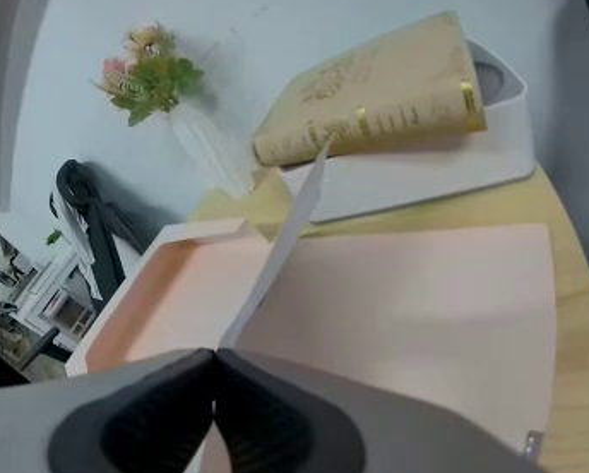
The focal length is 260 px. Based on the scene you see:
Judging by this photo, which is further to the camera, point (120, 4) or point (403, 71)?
point (120, 4)

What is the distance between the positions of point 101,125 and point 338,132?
2.173 ft

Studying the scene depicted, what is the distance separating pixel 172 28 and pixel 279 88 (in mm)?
222

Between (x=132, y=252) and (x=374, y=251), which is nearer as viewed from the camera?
(x=374, y=251)

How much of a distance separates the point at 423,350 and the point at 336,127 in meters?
0.191

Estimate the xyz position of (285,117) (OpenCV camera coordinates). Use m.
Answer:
(-0.006, -0.132, 0.274)

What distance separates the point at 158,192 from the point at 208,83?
1.386ft

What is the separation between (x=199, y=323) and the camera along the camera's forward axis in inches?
12.59

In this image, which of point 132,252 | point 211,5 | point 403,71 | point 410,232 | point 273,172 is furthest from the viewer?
point 132,252

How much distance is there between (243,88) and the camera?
1.373 feet

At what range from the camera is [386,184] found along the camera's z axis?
0.872 feet

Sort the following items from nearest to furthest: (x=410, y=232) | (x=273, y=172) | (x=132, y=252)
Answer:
(x=410, y=232) < (x=273, y=172) < (x=132, y=252)

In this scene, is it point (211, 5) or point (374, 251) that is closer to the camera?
point (374, 251)

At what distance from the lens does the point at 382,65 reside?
0.225m

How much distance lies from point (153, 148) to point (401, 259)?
1.992ft

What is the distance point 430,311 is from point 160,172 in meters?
0.679

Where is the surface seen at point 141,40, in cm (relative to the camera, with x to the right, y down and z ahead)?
(-21.5, -30.8, 28.4)

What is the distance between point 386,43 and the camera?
0.249 meters

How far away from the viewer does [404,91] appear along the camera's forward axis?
18.7 cm

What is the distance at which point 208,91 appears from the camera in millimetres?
429

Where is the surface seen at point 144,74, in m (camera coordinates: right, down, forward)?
(-0.210, -0.247, 0.297)

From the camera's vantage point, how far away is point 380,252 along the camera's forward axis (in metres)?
0.267

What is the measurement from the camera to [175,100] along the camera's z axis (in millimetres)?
367
